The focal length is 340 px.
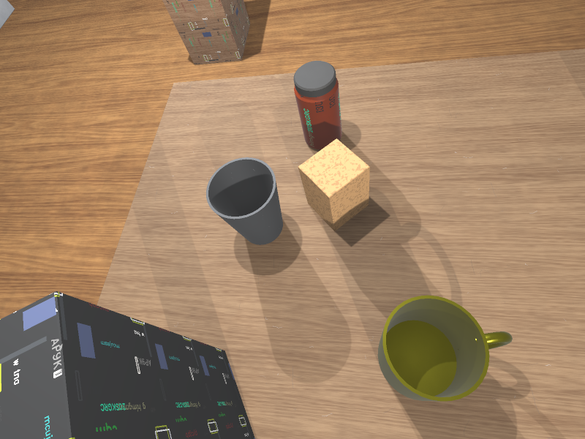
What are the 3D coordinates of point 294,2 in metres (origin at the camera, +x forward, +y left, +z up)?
(1.879, -0.010, 1.184)

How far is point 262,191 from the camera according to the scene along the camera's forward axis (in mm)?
488

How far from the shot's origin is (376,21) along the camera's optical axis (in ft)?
5.53

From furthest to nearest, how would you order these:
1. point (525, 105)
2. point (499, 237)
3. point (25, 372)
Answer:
point (525, 105) > point (499, 237) > point (25, 372)

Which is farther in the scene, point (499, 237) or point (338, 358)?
point (499, 237)

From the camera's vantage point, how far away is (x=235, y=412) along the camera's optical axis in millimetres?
372

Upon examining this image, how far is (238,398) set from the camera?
0.40 meters

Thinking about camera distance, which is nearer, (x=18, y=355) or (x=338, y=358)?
(x=18, y=355)

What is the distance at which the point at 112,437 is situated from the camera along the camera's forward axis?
0.18 m

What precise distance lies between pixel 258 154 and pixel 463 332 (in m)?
0.40

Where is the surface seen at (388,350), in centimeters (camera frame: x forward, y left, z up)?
(40.4, -11.3, -15.3)

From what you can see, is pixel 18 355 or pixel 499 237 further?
pixel 499 237

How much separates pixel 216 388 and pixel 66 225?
4.593ft

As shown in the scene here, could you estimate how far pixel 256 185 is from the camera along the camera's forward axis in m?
0.48

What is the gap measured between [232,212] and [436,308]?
11.21 inches

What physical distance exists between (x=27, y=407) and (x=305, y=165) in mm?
342

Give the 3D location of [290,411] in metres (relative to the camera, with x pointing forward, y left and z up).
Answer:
(0.396, 0.002, -0.221)

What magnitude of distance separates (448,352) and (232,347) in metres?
0.26

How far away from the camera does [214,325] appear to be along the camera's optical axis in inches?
18.02

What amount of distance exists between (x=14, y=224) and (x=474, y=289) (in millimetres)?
1791

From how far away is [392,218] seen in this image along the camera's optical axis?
48.4 cm

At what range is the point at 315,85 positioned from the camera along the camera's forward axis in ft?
1.48

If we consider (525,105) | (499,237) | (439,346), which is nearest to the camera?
(439,346)
